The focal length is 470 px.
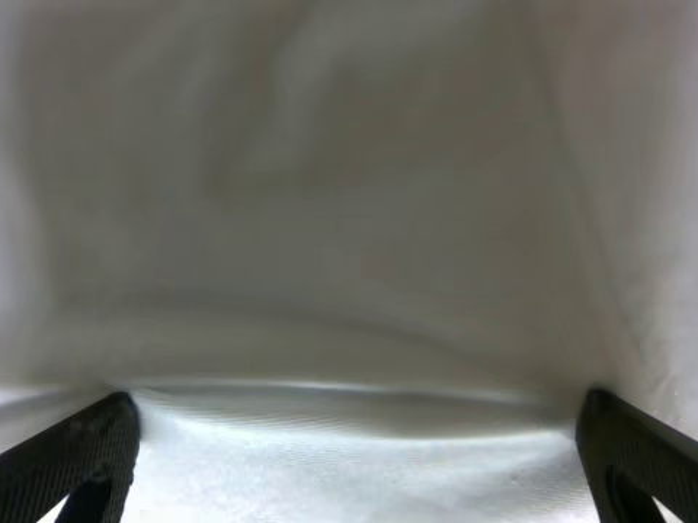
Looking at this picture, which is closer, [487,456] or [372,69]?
[372,69]

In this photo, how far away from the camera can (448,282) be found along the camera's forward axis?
8.7 cm

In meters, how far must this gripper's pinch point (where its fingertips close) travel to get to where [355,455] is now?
0.007

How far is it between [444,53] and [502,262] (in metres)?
0.04

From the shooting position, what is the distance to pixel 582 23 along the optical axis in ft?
0.24

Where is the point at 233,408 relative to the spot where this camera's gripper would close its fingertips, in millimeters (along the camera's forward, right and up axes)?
(1, -25, 4)

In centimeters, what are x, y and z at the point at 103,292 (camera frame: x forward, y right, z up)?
(9.0, -4.7, -0.6)

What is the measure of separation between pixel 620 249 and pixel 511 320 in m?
0.02

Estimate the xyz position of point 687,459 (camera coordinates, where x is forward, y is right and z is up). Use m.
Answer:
(0.068, 0.050, -0.029)

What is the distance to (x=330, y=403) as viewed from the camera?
3.75 inches

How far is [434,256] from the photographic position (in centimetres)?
8.6

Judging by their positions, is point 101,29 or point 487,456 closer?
point 101,29

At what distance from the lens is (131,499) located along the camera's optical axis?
0.10m

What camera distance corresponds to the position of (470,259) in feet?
0.28

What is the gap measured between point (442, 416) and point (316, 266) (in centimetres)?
4.0

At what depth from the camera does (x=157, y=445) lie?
0.326 ft

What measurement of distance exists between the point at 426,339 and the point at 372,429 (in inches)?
0.89

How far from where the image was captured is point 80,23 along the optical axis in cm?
7.7

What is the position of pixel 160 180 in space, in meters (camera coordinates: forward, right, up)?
(0.084, -0.033, 0.014)

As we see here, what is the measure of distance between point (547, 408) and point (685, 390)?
27 mm

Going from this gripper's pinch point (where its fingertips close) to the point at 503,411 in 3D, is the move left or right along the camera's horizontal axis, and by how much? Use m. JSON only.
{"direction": "right", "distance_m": 0.030}

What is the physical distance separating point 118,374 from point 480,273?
0.07m

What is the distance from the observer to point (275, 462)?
0.10m
